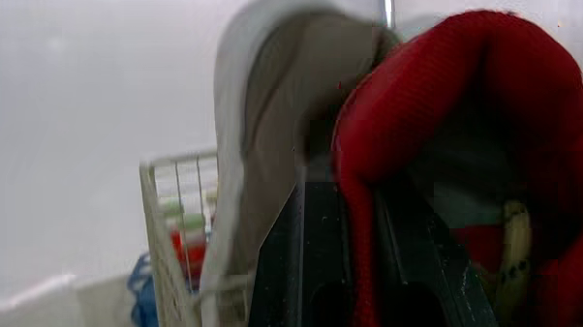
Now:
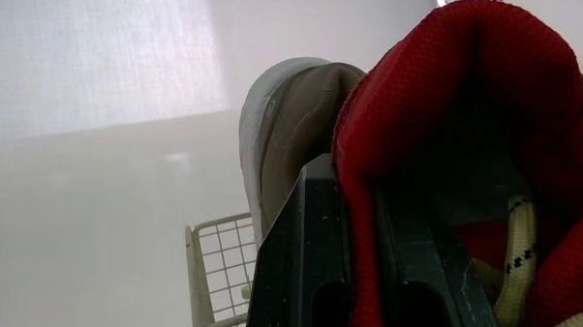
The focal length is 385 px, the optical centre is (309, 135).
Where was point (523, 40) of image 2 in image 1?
on the gripper
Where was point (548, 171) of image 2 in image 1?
on the gripper
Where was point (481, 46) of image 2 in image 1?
on the gripper
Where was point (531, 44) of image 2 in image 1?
on the gripper
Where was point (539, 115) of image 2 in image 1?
on the gripper
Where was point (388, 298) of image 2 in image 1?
on the gripper
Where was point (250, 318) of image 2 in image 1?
on the gripper
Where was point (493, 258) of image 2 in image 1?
on the gripper
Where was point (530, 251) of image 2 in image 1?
on the gripper
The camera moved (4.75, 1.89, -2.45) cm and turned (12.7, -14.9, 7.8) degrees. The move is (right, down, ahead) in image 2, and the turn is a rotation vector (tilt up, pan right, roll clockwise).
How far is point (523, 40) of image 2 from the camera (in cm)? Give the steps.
Same point in image 1: it moves with the camera, so can't triangulate
Depth by eye ≈ 6.5 cm
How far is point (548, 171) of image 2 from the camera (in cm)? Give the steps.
Same point in image 1: it moves with the camera, so can't triangulate
Depth by eye ≈ 7.5 cm
